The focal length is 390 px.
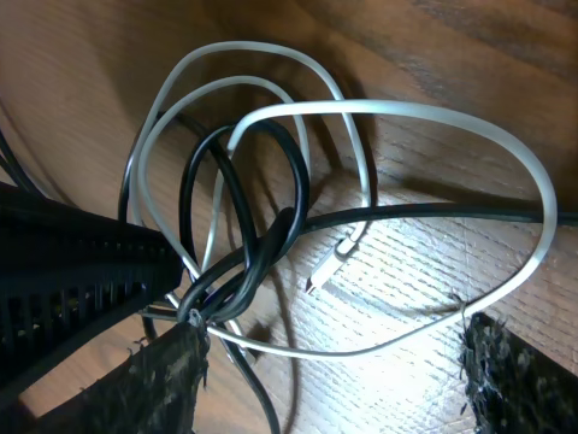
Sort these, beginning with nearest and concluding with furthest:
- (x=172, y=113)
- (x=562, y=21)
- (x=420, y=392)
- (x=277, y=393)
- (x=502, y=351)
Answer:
(x=502, y=351) → (x=562, y=21) → (x=420, y=392) → (x=172, y=113) → (x=277, y=393)

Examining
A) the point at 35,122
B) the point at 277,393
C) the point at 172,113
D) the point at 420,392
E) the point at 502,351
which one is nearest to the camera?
the point at 502,351

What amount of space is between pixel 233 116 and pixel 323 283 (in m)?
0.08

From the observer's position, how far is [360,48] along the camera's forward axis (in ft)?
0.42

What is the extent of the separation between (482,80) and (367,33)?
0.131 ft

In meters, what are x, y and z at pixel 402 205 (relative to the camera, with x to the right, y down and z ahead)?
(0.039, -0.004, 0.130)

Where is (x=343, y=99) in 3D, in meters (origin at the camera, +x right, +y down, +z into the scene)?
(0.018, -0.039, 0.129)

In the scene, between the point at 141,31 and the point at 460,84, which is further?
the point at 141,31

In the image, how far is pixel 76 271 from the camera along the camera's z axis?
11.8 cm

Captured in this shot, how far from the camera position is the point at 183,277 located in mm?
208

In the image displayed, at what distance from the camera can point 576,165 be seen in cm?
10.4

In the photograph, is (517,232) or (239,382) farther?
(239,382)

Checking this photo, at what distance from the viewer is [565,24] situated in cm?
9.7

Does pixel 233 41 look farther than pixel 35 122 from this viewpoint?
No

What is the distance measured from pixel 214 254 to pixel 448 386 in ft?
0.38

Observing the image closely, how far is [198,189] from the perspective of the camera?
7.35 inches

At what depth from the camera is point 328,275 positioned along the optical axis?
16.0 cm

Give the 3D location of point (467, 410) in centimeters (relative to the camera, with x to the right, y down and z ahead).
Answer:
(6.8, 7.3, 14.2)

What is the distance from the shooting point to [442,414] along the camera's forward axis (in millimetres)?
148

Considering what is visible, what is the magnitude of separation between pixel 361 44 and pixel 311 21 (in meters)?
0.02

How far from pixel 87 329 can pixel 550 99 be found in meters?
0.16

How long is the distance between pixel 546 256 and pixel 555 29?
65 millimetres

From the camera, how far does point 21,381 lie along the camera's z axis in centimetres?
12.1
